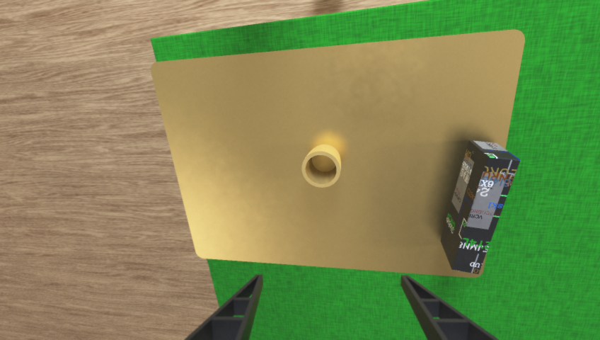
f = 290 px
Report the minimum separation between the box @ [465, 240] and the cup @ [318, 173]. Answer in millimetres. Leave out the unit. 148
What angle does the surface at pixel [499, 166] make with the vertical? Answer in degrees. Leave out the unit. 90
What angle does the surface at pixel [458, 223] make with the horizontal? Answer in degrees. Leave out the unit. 90
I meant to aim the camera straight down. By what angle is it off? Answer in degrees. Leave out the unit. 25
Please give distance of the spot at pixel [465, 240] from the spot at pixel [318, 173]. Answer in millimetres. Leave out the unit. 194
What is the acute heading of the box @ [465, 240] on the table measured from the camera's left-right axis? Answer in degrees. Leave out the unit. 87
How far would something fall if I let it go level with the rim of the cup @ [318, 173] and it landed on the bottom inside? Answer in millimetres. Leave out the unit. 36
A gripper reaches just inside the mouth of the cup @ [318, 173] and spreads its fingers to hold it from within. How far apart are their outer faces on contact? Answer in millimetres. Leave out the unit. 39
